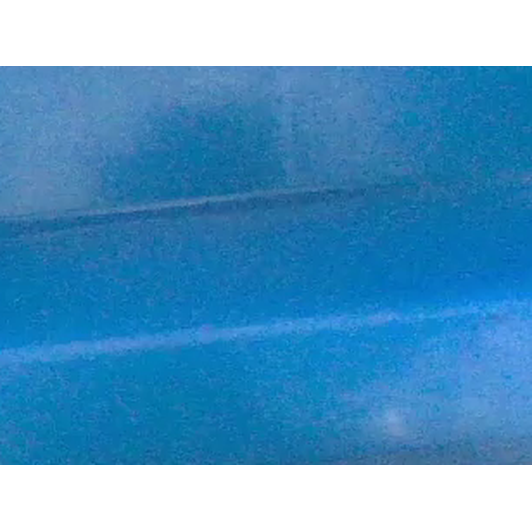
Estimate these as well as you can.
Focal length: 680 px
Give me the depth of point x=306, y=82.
Relative to the camera, point x=306, y=82 sits at a depth of 9.3 centimetres.

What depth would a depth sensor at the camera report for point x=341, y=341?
In camera coordinates, point x=341, y=341 has a depth of 4.4 centimetres.

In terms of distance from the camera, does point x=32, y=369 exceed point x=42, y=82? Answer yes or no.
no

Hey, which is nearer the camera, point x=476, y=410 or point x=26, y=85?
Of the two, point x=476, y=410 and point x=26, y=85, the one nearest the camera is point x=476, y=410.

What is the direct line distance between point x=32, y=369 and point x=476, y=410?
The straight-line distance between point x=32, y=369 and point x=476, y=410 is 2.8 centimetres.

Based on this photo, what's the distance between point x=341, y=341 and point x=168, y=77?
Between point x=341, y=341 and point x=168, y=77, the distance is 5.8 centimetres.

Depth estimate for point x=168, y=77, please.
Relative to the camera, point x=168, y=77 sits at a depth of 9.0 centimetres.

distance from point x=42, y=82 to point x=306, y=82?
The real-world distance between point x=42, y=82 and point x=306, y=82 is approximately 3.6 centimetres.

